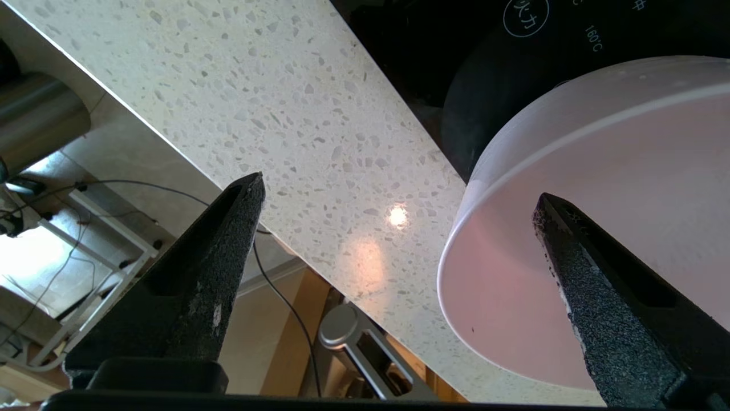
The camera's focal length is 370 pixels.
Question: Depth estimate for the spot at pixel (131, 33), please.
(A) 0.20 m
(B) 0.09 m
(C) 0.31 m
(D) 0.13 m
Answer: D

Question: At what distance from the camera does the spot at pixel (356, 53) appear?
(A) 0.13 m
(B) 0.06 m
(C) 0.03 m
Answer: A

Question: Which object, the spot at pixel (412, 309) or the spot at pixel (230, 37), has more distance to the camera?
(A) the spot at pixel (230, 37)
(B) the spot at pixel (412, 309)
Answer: B

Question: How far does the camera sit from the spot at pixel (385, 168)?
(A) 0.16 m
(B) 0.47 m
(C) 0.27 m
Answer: A

